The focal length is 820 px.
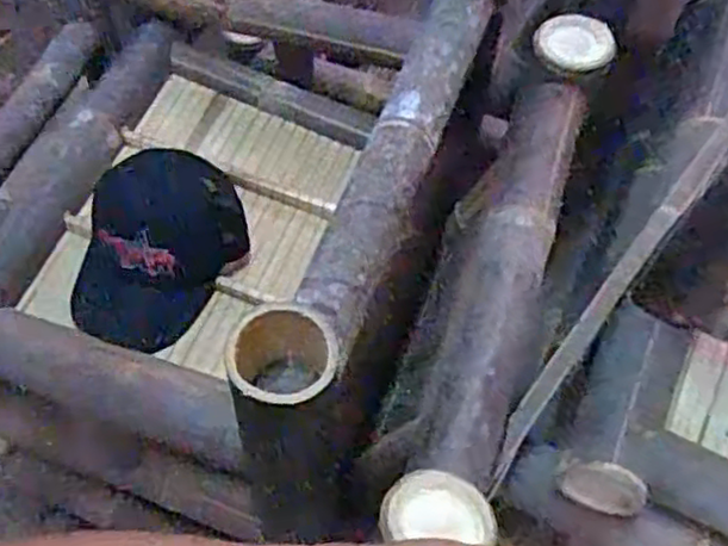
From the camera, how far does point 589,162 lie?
902 mm

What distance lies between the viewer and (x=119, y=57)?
1.092 metres

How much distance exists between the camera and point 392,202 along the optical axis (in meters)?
0.759

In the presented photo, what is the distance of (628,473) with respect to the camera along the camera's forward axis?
0.826 metres

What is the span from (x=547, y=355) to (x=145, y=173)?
1.623ft

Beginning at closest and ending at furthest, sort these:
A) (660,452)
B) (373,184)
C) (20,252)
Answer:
1. (373,184)
2. (660,452)
3. (20,252)

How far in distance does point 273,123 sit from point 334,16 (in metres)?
0.159

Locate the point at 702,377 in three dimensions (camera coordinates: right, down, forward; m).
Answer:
(0.346, 0.108, 0.913)

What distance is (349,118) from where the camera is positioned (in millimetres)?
1078

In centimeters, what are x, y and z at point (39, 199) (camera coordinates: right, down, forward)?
(-41.8, -9.5, 100.4)

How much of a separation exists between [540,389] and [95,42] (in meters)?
0.737

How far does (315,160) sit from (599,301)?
0.396 m

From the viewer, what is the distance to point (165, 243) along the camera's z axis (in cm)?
94.7

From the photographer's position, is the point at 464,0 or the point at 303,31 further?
the point at 303,31

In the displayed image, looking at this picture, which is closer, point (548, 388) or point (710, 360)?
point (548, 388)

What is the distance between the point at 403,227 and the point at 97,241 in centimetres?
38.1

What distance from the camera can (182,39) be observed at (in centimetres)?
108.2

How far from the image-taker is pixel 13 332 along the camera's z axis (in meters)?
0.772

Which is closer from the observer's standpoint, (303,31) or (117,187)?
(117,187)

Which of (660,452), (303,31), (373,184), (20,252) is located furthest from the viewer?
(303,31)

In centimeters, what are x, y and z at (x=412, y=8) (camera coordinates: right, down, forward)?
(5.7, -32.5, 101.6)

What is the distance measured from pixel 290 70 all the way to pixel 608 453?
61.5 centimetres

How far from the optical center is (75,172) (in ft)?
3.339
